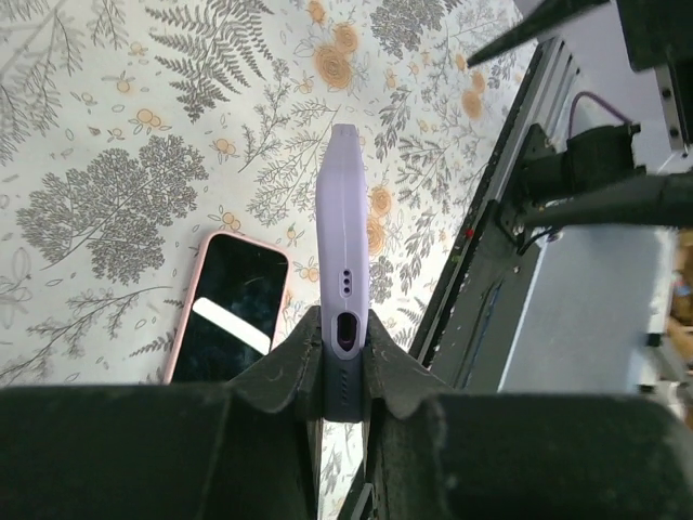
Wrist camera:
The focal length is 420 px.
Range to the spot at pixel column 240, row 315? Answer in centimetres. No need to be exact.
33 cm
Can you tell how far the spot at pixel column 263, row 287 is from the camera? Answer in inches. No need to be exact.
13 in
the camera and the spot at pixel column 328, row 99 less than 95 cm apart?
yes
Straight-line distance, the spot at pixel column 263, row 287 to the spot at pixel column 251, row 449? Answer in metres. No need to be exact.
0.30 m
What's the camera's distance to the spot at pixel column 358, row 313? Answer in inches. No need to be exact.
4 in
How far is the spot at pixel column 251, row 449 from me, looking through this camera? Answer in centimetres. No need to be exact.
5 cm
